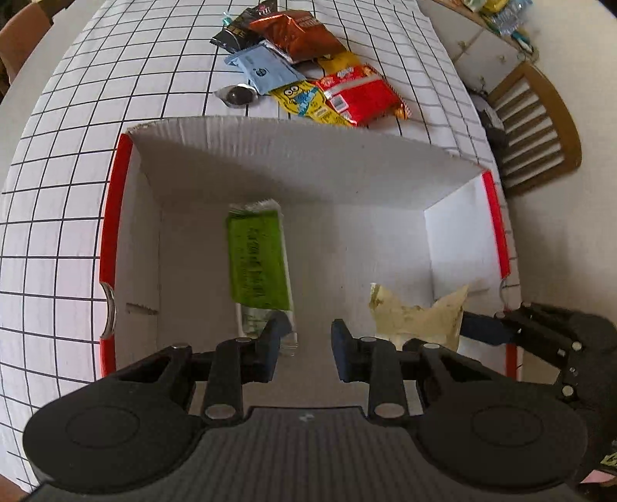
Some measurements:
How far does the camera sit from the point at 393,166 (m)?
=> Approximately 0.213 meters.
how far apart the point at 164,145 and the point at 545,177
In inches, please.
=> ~41.1 inches
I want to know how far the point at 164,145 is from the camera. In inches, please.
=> 6.4 inches from the camera.
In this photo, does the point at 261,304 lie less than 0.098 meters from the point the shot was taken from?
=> no
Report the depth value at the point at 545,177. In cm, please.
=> 68.1 centimeters.
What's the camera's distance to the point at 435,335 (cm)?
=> I'd estimate 16.9 centimeters.
